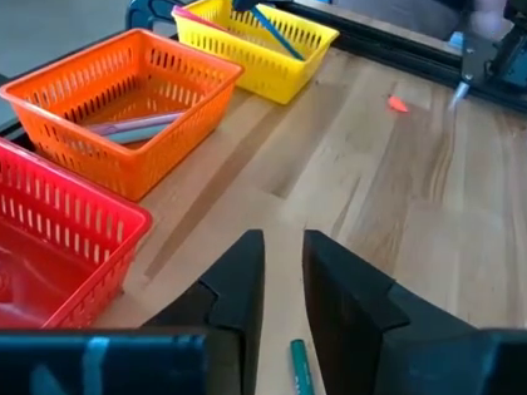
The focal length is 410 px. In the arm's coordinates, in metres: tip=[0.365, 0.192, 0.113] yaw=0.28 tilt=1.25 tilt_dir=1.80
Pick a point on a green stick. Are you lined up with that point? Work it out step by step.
Green stick: at (296, 366)
Spot straight below the gripper: below the picture
Offset right in the picture ≈ 0.032 m
Offset up in the picture ≈ 0.030 m
Picture right, in the arm's axes = (cos(yaw), sin(yaw)) = (cos(0.28), sin(0.28)) = (0.961, 0.276)
Picture up, in the arm's axes = (-sin(yaw), cos(yaw)) = (-0.276, 0.961)
Move = offset right × picture right + offset up × picture up = 0.032 × (0.961, 0.276) + 0.030 × (-0.276, 0.961) = (0.022, 0.038) m
Target = tip + move = (0.365, 0.192) + (0.022, 0.038) = (0.387, 0.230) m
Length of the move = √(0.022² + 0.038²) = 0.044 m
Lined up (within 0.02 m)? 0.044 ≥ 0.02, so no
